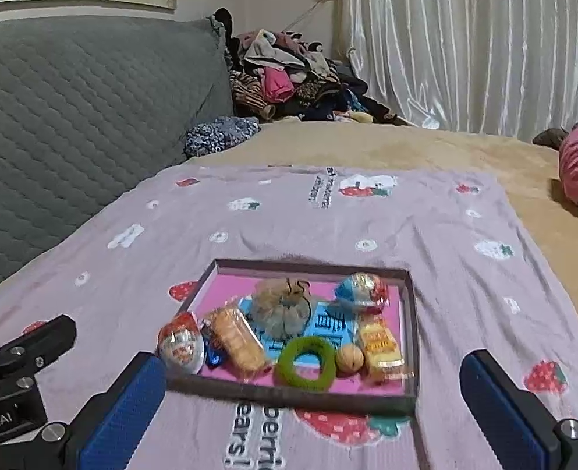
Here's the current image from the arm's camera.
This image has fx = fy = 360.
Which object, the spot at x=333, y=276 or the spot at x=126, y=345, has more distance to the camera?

the spot at x=333, y=276

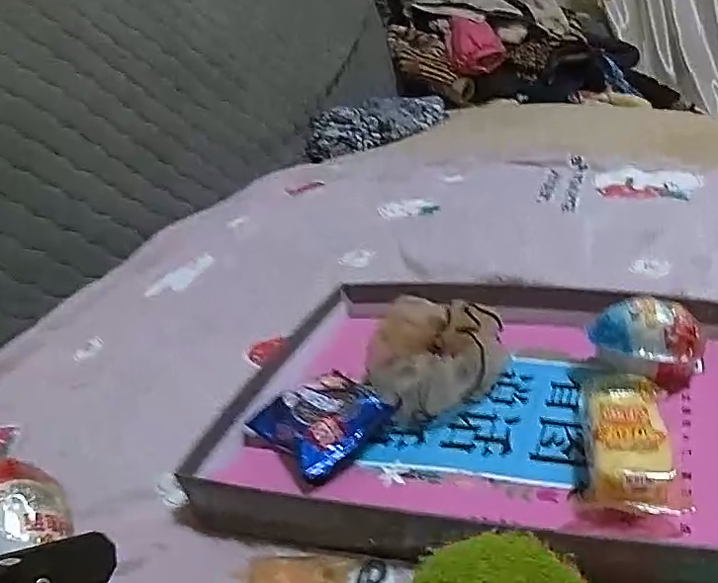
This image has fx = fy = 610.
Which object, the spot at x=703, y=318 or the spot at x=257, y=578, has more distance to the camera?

the spot at x=703, y=318

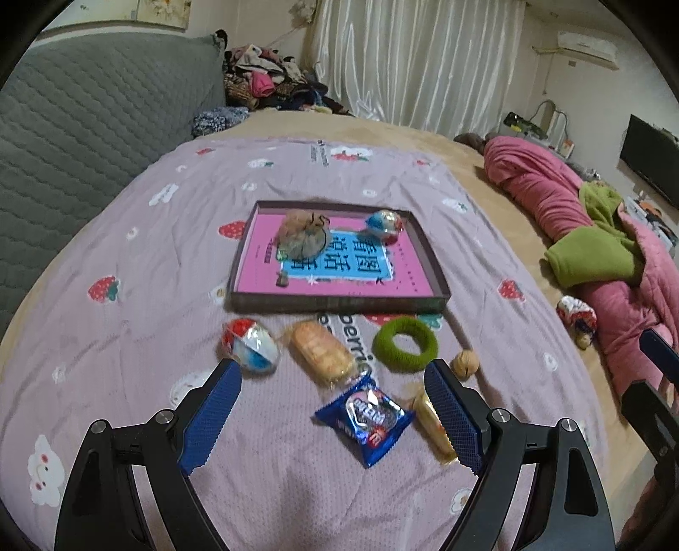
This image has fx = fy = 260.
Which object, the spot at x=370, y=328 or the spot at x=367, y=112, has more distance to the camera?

the spot at x=367, y=112

